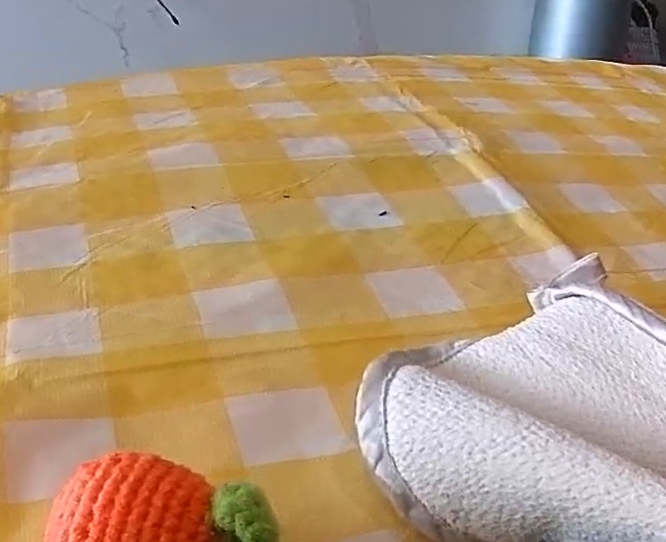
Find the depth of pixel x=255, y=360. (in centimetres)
~22.8 centimetres

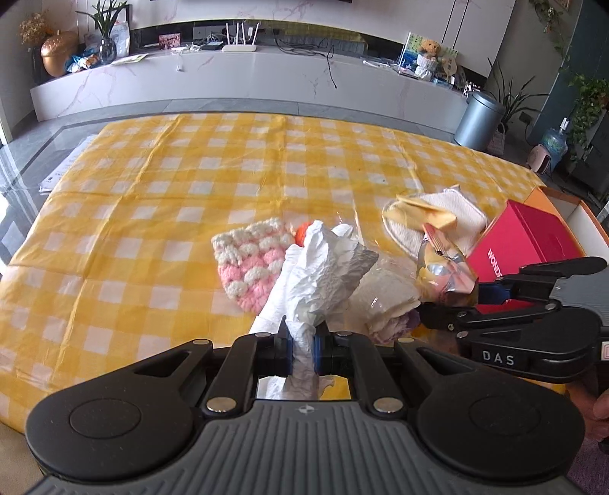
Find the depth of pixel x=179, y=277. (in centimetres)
~26.6 centimetres

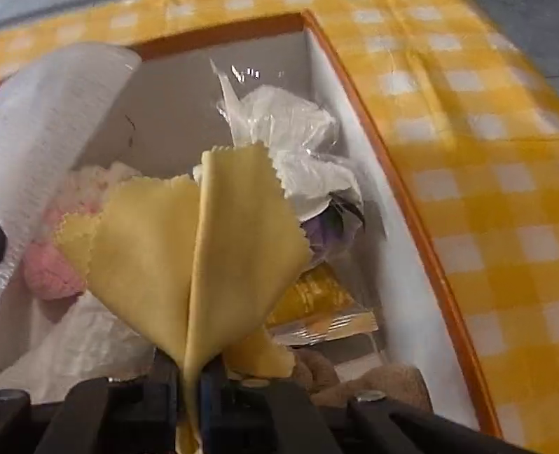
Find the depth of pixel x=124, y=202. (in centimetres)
~13.0 centimetres

